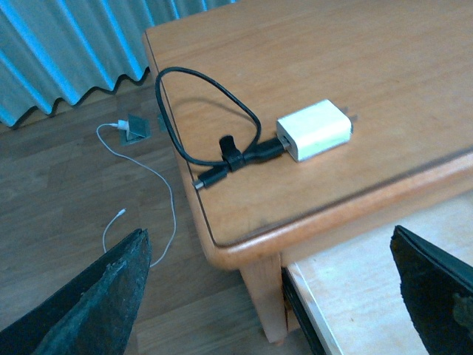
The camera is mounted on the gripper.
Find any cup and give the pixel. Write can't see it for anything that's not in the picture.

can't see it

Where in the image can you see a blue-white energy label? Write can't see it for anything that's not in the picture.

can't see it

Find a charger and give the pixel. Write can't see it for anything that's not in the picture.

[314, 131]

